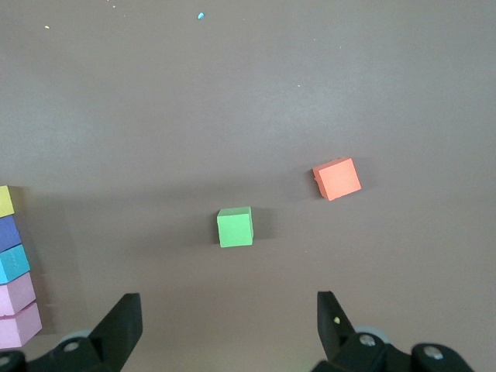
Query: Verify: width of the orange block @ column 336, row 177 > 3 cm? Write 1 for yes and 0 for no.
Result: 1
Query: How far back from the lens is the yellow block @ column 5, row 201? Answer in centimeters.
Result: 60.2 cm
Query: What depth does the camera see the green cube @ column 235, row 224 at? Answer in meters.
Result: 0.549 m
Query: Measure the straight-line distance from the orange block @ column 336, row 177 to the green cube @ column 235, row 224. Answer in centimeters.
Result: 20.0 cm
